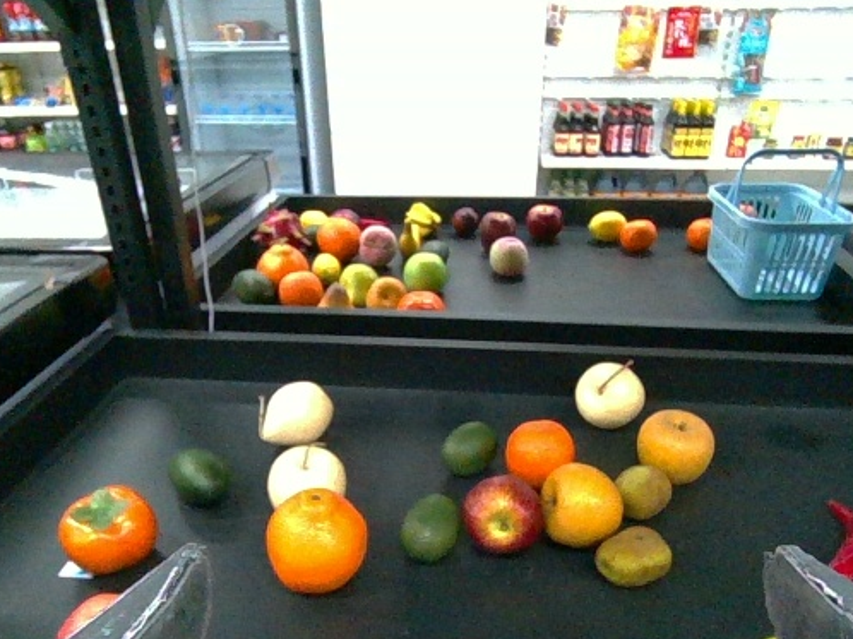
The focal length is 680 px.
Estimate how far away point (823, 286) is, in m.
1.456
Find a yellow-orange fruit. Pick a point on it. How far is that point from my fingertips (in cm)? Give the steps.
Where the fingertips would meet: at (480, 571), depth ≈ 10.0 cm
Yellow-orange fruit: at (581, 504), depth ≈ 70.4 cm
Forward = object depth - fingertip depth = 70.4 - 10.0 = 60.4 cm
Right of the fingertips ≈ 15.2 cm
Down from the fingertips ≈ 6.7 cm
Total distance = √(forward² + right² + down²) = √(60.4² + 15.2² + 6.7²) = 62.6 cm
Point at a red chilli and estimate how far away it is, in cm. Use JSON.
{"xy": [852, 538], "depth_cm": 71.1}
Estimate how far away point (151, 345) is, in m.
1.073
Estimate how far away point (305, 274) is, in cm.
140.2
